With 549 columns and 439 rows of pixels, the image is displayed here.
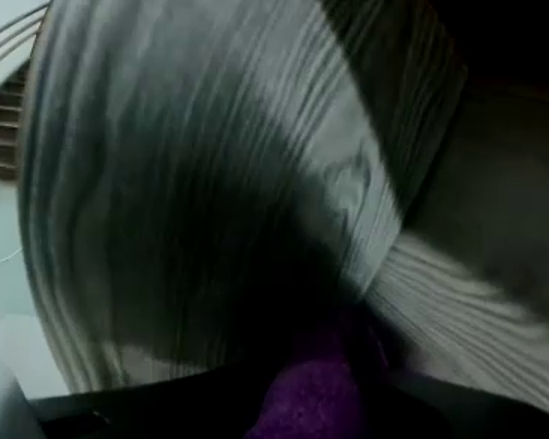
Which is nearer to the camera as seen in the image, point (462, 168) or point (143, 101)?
point (143, 101)

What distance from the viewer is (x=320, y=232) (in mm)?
90

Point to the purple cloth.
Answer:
[311, 418]

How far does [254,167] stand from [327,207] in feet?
0.11

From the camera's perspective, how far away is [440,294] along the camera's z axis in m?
0.08

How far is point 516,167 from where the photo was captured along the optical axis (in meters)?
0.06

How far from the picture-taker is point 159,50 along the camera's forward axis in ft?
0.17

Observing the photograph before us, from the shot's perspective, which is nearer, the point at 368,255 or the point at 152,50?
the point at 152,50

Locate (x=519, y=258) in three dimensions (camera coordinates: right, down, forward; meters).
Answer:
(0.090, 0.013, 0.054)

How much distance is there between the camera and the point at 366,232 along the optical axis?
9.8 cm

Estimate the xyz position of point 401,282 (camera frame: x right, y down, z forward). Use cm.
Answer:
(6.5, 3.3, 10.2)

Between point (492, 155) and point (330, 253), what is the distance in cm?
8.7

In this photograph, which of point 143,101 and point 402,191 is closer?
point 143,101

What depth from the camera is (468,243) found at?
0.242 ft

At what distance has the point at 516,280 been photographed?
2.10 inches

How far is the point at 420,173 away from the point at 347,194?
1.77 inches

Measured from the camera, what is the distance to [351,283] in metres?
0.11
